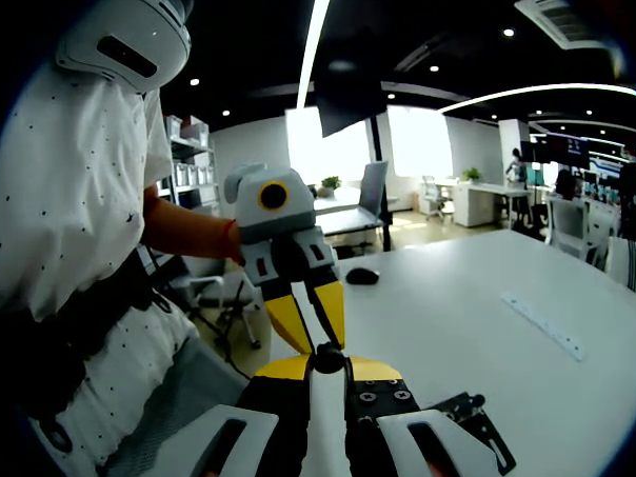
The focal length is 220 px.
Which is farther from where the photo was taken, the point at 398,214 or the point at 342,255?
the point at 398,214

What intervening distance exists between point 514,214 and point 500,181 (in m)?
2.632

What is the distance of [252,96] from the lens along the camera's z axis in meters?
3.178

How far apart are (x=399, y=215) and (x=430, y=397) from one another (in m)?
4.682

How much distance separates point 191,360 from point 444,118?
584.7 centimetres

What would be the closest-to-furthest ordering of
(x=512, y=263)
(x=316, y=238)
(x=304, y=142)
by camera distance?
(x=316, y=238)
(x=512, y=263)
(x=304, y=142)

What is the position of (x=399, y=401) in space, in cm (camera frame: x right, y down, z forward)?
(2.9, 5.8, 6.1)

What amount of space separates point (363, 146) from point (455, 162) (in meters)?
2.370

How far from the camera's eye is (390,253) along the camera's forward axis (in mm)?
829

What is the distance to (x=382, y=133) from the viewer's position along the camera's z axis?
13.910 feet

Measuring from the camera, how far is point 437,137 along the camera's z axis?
4249 mm

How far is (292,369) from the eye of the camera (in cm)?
8.6

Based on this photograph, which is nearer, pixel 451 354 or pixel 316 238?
pixel 316 238

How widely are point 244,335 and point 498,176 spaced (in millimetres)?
6696

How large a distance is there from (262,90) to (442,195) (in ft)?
12.655

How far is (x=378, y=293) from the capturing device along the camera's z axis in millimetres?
571

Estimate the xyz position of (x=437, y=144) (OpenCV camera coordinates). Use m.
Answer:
(2.719, -2.197, 4.291)

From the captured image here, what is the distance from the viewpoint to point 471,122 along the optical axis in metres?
4.124

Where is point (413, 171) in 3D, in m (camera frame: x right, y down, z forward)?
(2.086, -1.511, 4.461)

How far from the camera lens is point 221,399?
0.233 metres

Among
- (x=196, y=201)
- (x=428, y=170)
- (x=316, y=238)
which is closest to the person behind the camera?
(x=316, y=238)

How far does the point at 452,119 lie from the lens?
13.551ft

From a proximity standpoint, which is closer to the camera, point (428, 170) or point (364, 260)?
point (364, 260)
